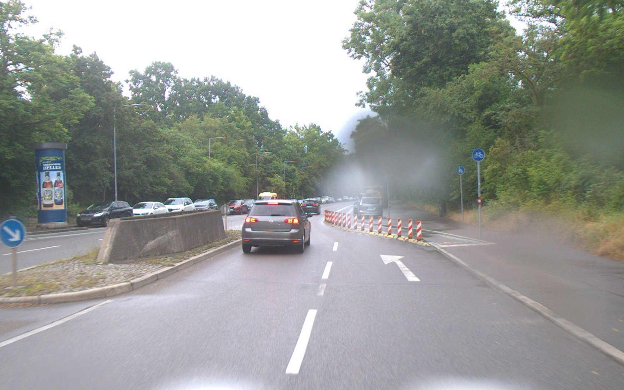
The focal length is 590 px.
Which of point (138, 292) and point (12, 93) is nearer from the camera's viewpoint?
point (138, 292)

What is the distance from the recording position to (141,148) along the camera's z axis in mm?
50942

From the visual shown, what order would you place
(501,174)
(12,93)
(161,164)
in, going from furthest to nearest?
(161,164) > (12,93) > (501,174)

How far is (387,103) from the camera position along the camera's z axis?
183 ft

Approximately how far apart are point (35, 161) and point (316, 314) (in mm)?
29134

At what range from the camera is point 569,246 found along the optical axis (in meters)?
16.0

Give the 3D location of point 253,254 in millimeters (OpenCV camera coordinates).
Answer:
(-1636, 1594, 16673)

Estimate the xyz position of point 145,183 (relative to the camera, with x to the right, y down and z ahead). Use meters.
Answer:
(-13.95, -0.93, 50.11)

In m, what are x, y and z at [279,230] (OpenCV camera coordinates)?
(-0.84, 0.88, 15.36)

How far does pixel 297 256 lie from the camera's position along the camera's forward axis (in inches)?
622

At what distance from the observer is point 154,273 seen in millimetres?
11514

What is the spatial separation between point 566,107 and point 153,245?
81.7 feet

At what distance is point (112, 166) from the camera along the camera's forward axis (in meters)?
45.9

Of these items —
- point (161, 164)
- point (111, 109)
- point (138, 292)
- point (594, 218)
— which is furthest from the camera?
point (161, 164)

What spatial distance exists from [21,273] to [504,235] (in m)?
15.7

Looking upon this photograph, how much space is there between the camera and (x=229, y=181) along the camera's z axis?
69.0m

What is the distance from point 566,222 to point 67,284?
1365 cm

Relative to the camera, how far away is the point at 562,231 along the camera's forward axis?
55.7 feet

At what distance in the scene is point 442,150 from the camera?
3510 centimetres

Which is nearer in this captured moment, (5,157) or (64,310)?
(64,310)

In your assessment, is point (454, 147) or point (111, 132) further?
point (111, 132)

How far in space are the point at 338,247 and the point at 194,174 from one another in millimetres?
43369

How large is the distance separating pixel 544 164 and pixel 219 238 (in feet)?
42.1
